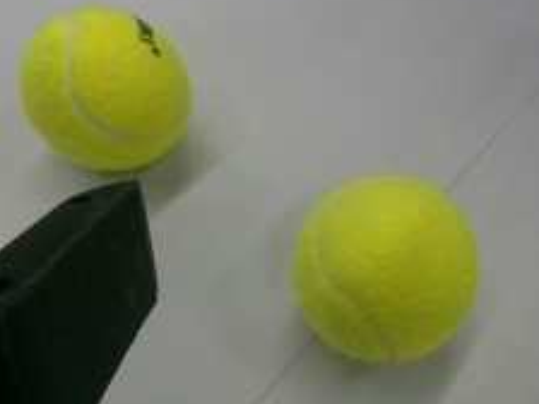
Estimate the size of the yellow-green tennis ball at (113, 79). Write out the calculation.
True size ≈ 6.1 cm
Edge pixels: (51, 141), (160, 33)
Size in pixels = √((160 − 51)² + (141 − 33)²) = 153 px
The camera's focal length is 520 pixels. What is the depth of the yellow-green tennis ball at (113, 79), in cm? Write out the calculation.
Distance from the camera = focal length × true size / size in pixels = 520 × 6.1 / 153 = 20.7 cm
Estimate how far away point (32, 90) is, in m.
0.20
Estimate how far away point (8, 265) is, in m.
0.07
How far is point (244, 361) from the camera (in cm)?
19.8
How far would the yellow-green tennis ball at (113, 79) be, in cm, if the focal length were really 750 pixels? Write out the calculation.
Distance from the camera = focal length × true size / size in pixels = 750 × 6.1 / 153 = 29.9 cm
